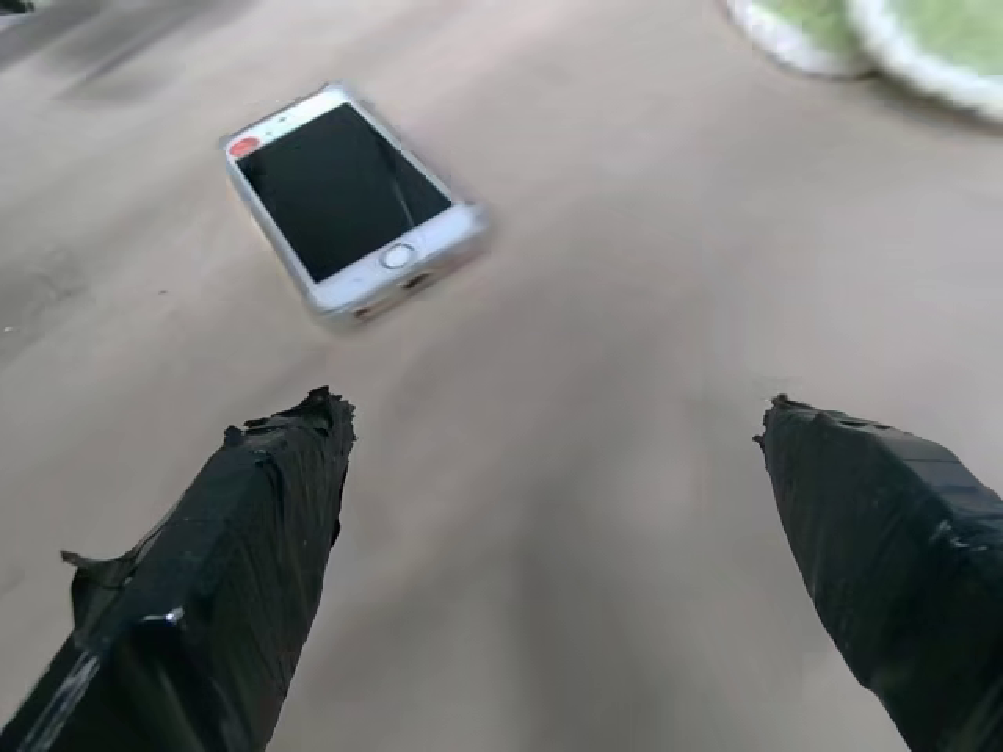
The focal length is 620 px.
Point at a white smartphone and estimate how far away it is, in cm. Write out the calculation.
Location: (361, 220)
Endpoints: (273, 245), (415, 155)
Size in pixels = √((415 - 273)² + (245 - 155)²) = 168 px
True size ≈ 5.7 cm
Distance = focal length · true size / size in pixels = 620 · 5.7 / 168 = 21.0 cm
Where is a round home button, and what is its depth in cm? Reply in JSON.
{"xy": [398, 254], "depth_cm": 18.9}
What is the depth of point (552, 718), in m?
0.103
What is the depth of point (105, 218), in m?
0.245
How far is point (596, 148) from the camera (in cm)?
20.9
